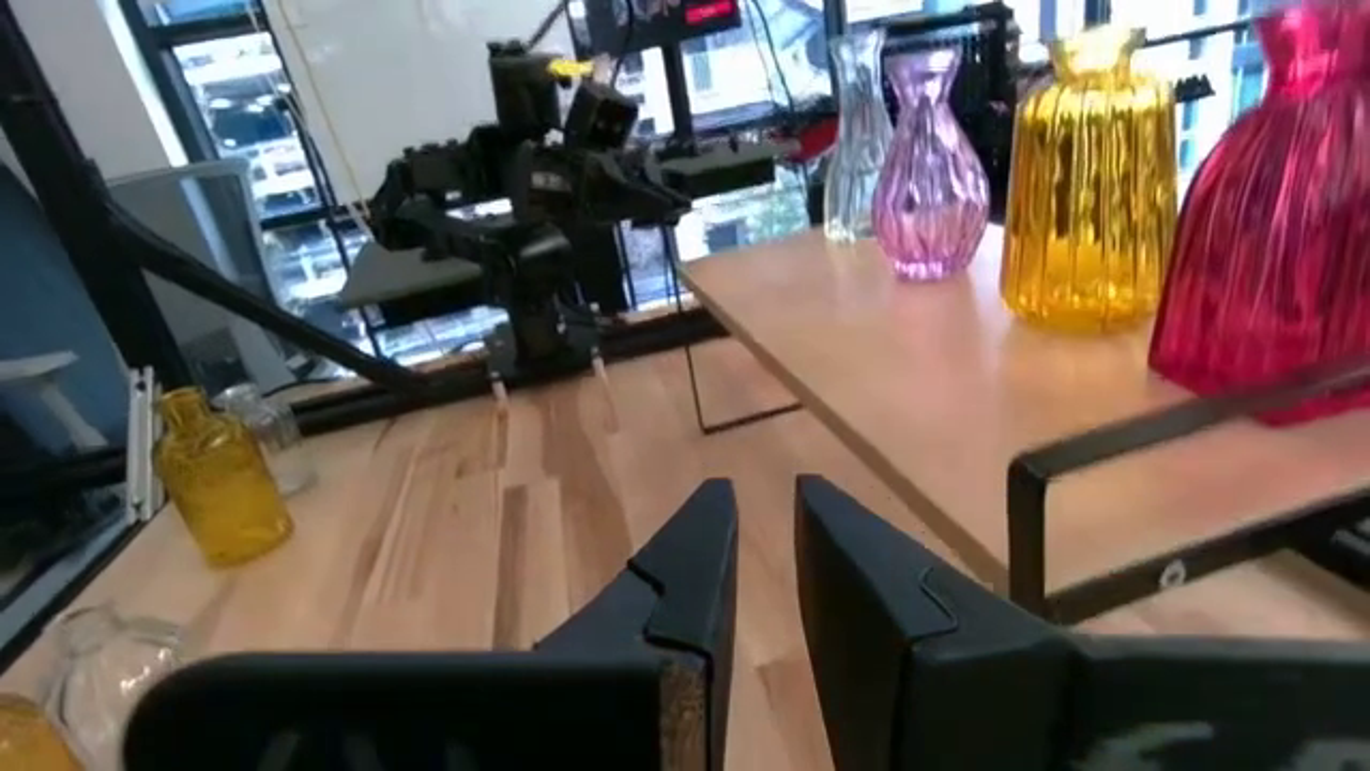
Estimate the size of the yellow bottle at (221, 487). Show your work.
Real size ~ 13.1 cm
Endpoints: (173, 392), (255, 555)
Apparent size = sqrt((255 - 173)**2 + (555 - 392)**2) = 182 px
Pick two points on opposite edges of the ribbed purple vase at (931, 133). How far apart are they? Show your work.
Real size ~ 11.2 cm
Endpoints: (931, 52), (931, 279)
Apparent size = 279 - 52 = 227 px
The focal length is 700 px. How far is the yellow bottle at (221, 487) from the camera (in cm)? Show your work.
Depth = focal length * real size / apparent size = 700 * 13.1 / 182 = 50.4 cm
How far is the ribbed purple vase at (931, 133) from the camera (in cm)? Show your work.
Depth = focal length * real size / apparent size = 700 * 11.2 / 227 = 34.5 cm
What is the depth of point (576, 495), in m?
0.518
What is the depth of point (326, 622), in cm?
42.9
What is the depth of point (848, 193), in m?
0.460
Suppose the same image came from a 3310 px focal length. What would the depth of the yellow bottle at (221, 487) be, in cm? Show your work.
Depth = focal length * real size / apparent size = 3310 * 13.1 / 182 = 238.2 cm
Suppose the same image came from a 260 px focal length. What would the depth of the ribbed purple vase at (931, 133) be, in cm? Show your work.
Depth = focal length * real size / apparent size = 260 * 11.2 / 227 = 12.8 cm
